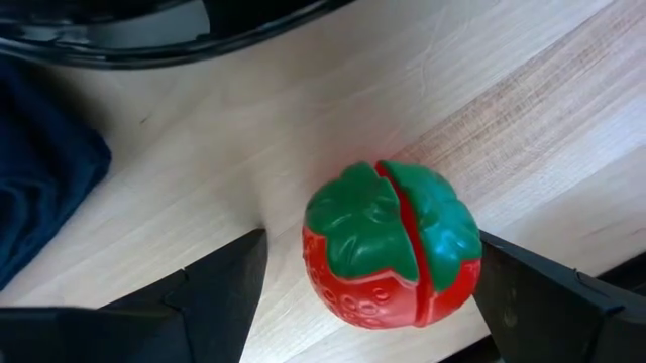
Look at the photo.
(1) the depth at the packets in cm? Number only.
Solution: Not found
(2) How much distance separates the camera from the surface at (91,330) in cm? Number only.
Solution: 4.5
